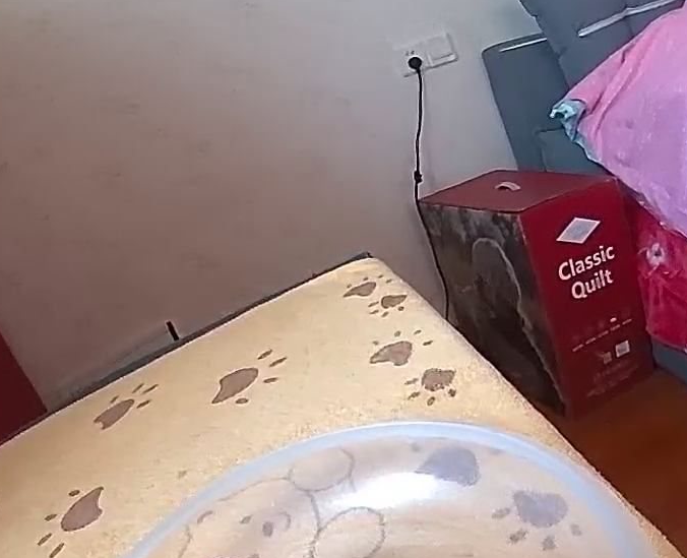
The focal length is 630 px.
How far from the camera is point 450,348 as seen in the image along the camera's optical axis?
37.7 centimetres

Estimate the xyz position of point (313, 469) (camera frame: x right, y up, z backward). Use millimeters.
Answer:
(-14, -85, -273)

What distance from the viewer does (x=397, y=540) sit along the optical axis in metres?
0.24

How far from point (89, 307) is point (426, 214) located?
95.1cm

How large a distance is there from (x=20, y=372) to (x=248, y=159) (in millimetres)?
850

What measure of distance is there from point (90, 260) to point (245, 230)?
1.428 feet

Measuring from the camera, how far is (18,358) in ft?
5.44

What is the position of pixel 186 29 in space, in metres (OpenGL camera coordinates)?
(-0.425, 0.704, -1.590)

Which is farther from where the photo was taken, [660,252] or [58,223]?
[58,223]

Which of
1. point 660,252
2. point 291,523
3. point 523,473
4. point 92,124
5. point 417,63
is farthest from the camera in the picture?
point 417,63

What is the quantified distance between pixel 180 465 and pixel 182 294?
4.593 feet

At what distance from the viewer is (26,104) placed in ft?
5.05

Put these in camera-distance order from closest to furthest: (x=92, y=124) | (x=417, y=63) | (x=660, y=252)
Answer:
(x=660, y=252), (x=92, y=124), (x=417, y=63)

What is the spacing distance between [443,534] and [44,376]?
1723 millimetres

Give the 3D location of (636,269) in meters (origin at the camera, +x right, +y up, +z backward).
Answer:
(0.662, 0.053, -1.342)

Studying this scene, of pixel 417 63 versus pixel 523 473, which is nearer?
pixel 523 473

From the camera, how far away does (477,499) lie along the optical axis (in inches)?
9.53

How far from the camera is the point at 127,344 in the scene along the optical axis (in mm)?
1723

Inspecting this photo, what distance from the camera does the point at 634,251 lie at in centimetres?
133.6

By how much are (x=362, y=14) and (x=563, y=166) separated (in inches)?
27.00

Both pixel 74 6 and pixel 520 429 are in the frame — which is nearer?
pixel 520 429

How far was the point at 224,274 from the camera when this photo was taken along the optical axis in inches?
68.32

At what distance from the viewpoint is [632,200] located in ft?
4.45
